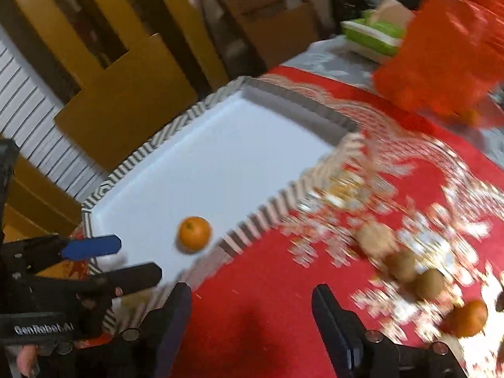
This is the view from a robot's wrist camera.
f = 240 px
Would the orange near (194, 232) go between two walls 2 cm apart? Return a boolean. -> False
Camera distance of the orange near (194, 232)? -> ~21.6 cm.
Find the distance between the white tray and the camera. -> ~29.6 cm.
